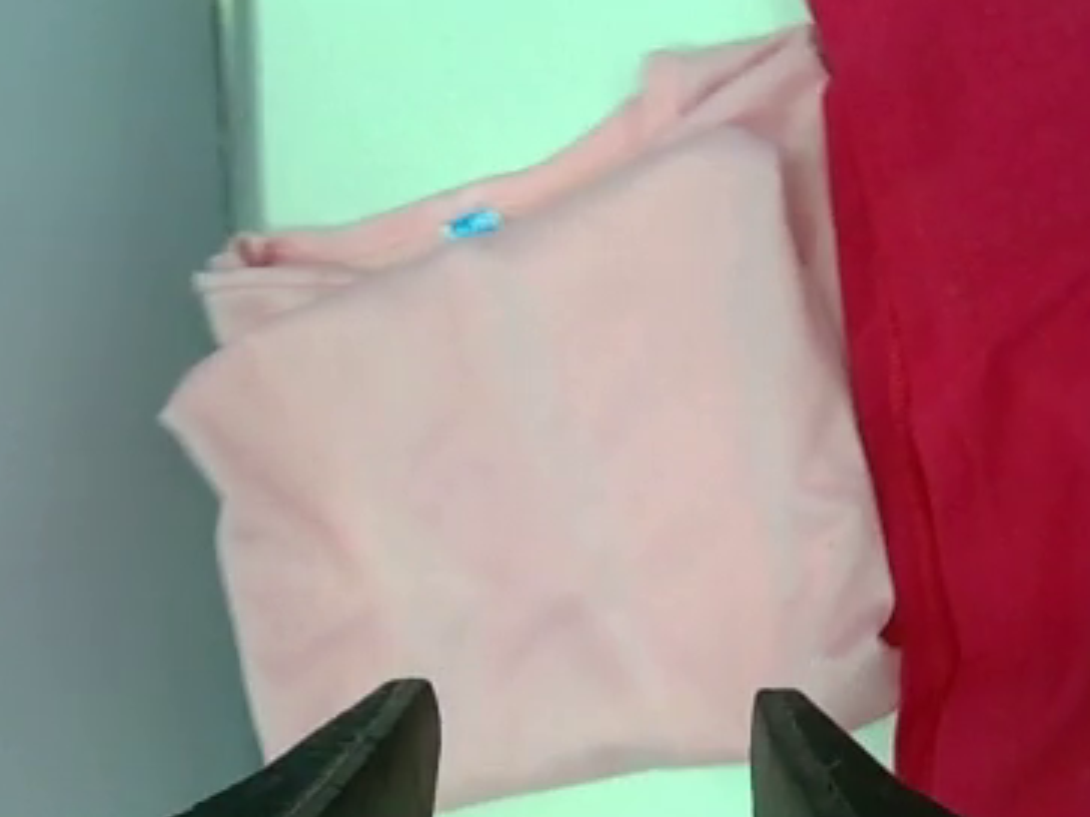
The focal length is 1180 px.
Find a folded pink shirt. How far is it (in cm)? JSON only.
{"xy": [557, 458], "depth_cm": 37.8}
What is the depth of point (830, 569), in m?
0.34
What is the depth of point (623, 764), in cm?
37.7
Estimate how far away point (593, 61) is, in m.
0.39
